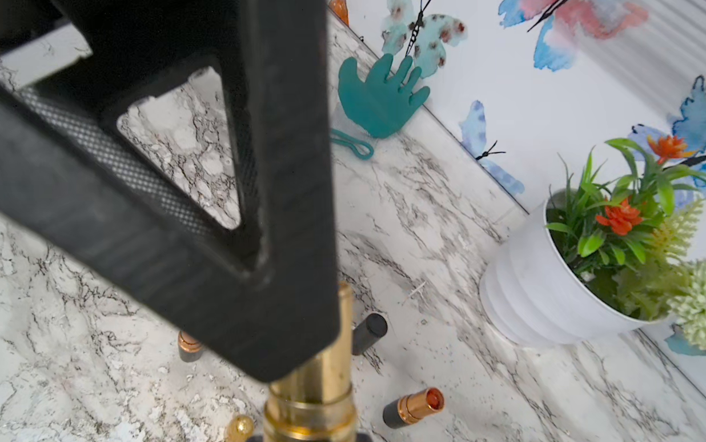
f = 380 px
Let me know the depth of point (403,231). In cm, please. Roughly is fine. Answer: 45cm.
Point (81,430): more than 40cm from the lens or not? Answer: No.
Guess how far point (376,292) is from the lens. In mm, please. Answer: 391mm.
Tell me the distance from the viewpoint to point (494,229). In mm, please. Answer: 520mm.
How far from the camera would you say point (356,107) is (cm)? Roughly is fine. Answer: 53cm.
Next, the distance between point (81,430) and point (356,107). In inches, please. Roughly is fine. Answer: 18in.
